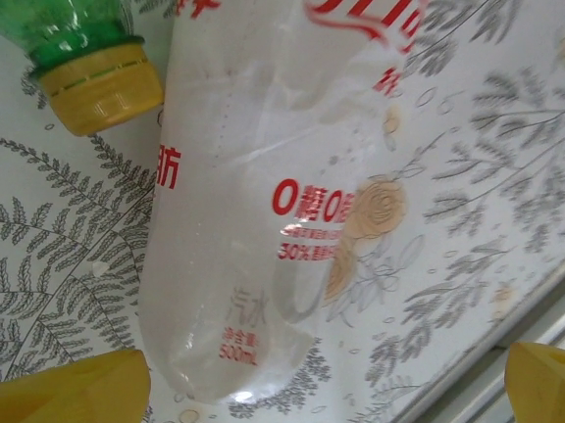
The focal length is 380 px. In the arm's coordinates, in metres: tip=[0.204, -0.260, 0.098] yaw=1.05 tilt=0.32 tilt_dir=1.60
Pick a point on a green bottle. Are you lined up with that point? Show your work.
Green bottle: pixel (96, 77)
Going straight down, the gripper lands at: (289, 290)
Error right in the picture: about -0.050 m
Error up in the picture: about 0.069 m
Picture right, in the arm's axes = (cos(yaw), sin(yaw)) = (cos(1.05), sin(1.05)) = (0.498, 0.867)
Picture up, in the arm's axes = (-sin(yaw), cos(yaw)) = (-0.867, 0.498)
Move = error right * picture right + error up * picture up = -0.050 * (0.498, 0.867) + 0.069 * (-0.867, 0.498) = (-0.085, -0.009) m
Target = tip + move = (0.204, -0.260) + (-0.085, -0.009) = (0.119, -0.269) m
Distance to move = sqrt((-0.085)^2 + (-0.009)^2) = 0.085 m
Lined up (within 0.02 m)? 0.085 >= 0.02, so no
